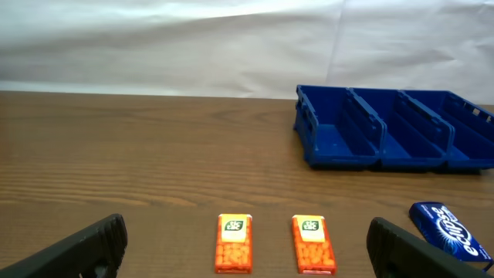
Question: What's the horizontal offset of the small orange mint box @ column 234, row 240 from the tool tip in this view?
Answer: left 16 millimetres

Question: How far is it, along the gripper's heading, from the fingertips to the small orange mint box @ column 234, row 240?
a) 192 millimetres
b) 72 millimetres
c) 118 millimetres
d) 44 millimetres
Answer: c

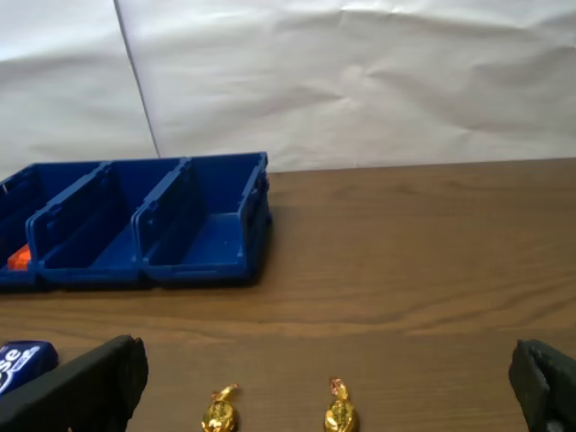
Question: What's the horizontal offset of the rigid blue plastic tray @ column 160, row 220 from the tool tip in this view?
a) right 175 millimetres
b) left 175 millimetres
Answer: b

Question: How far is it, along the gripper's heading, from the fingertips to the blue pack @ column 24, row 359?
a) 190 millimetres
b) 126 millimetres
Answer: b

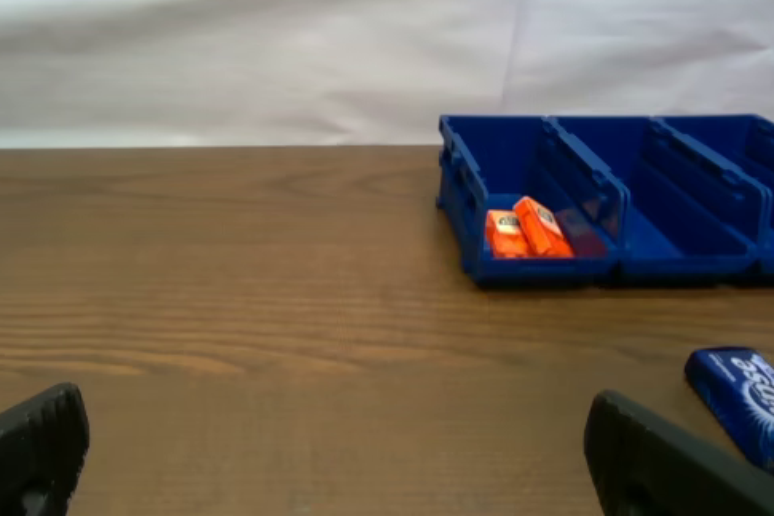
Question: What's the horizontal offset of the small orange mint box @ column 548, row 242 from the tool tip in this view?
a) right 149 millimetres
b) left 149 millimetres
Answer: a

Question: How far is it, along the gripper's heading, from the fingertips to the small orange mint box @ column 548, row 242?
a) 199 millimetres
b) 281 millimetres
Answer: b

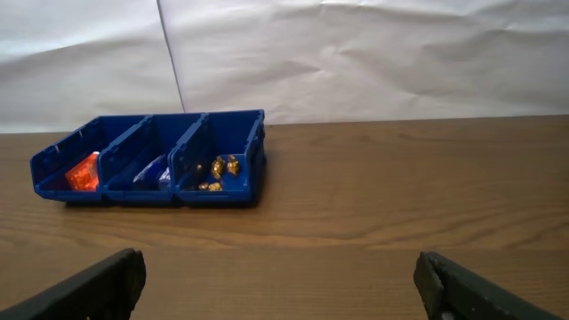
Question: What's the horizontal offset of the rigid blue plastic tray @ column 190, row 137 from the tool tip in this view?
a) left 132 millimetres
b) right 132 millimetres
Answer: a

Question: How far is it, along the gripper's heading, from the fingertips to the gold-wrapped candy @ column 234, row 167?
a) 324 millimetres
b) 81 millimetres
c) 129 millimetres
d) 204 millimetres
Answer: a

